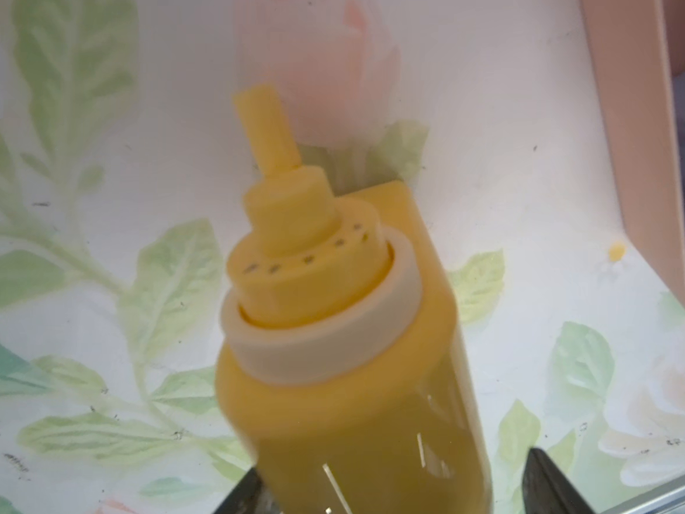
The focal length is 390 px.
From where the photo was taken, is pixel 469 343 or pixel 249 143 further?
pixel 469 343

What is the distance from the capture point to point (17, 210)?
138mm

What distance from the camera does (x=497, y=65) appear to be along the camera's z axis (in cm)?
11.4

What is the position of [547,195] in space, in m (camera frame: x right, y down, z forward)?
(0.075, -0.021, 0.132)

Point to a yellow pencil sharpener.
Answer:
[344,386]

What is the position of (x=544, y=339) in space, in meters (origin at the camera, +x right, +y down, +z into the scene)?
(0.089, 0.034, 0.161)

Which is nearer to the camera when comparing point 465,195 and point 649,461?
point 465,195

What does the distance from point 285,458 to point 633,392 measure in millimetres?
192

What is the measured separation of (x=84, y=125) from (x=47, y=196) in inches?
1.00

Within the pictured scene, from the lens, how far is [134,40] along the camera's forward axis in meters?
0.115

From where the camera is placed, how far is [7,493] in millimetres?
197

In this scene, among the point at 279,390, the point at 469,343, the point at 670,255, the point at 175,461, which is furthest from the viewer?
the point at 175,461

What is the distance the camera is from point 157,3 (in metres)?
0.111

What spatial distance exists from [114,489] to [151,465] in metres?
0.022

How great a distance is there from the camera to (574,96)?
117 mm

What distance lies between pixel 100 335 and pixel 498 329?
0.496 feet

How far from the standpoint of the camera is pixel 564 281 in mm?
148

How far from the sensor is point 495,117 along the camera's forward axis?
120mm
